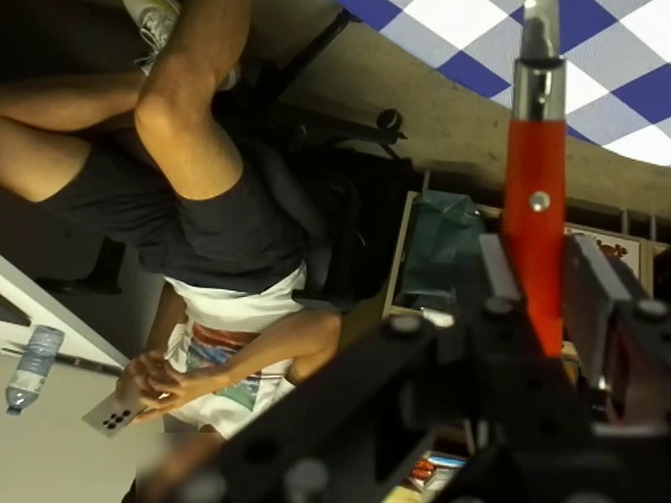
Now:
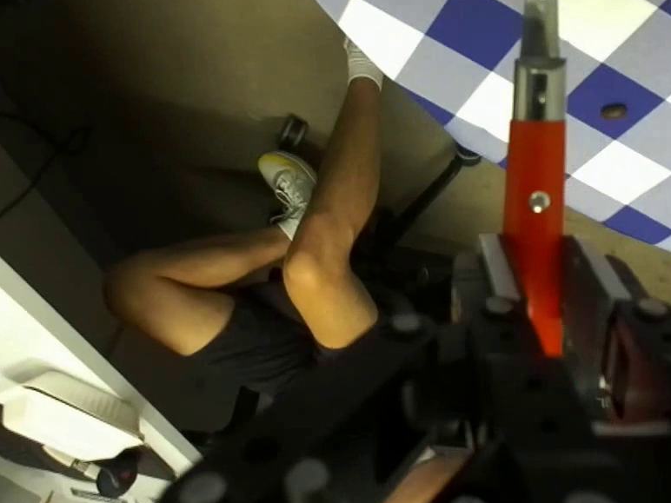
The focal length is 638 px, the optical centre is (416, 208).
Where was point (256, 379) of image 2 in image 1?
[117, 228]
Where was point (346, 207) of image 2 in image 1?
[208, 49]
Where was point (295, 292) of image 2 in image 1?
[147, 137]
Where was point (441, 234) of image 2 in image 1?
[328, 93]
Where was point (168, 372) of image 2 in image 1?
[24, 220]
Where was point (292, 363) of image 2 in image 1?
[155, 216]
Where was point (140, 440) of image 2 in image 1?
out of view
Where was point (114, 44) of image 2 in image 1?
out of view
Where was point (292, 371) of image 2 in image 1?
[155, 224]
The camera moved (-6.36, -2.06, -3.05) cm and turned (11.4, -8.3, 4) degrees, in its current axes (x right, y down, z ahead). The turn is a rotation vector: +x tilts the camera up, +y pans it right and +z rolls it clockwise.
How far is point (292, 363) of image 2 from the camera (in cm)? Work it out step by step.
Same point in image 1: (155, 216)
Lens distortion: small
Without the rotation = (155, 216) rotated by (-11.4, 8.3, -4) degrees = (258, 357)
Shift in x = 258 - 292 = -34 px
Pixels from centre = 258 - 416 = -158 px
Depth = (focal length × move right - pixels from centre × move ahead) / shift = (638 × (-6.36) - (-158) × (-3.05)) / (-34) = (-4057.68 - 481.9) / (-34) = -4539.58 / (-34) = 133.5 cm
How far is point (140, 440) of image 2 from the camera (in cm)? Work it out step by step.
Same point in image 1: out of view, so can't triangulate
Estimated depth ≈ 118.4 cm
